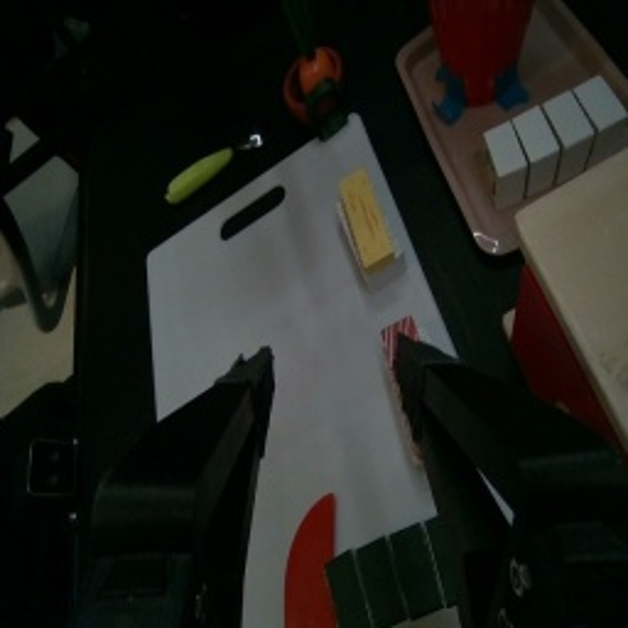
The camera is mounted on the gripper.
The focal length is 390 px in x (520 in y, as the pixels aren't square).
The yellow block at x=364, y=219 vs the spoon at x=204, y=175: is the first one nearer the camera? Reply YES or NO. Answer: YES.
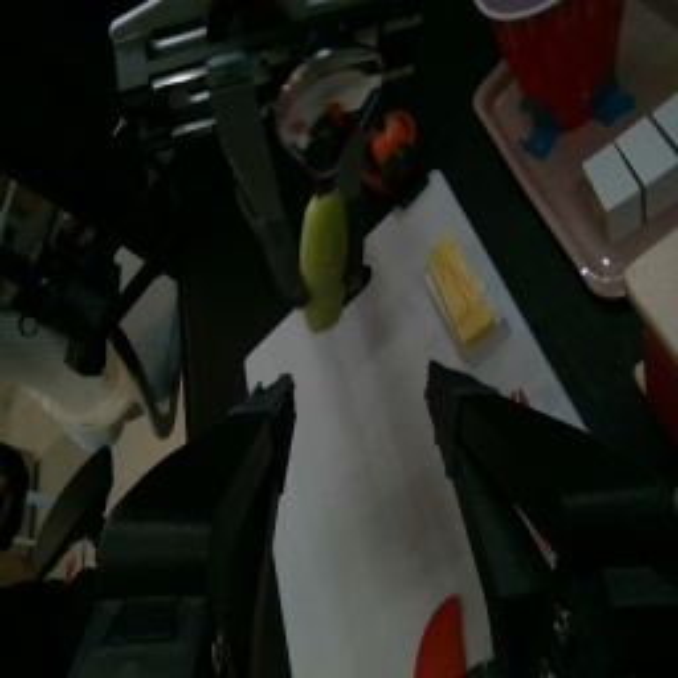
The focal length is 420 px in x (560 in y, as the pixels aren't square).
Pixel x=568, y=128 vs pixel x=3, y=268: is the first one nearer the camera? Reply YES or NO. Answer: YES.
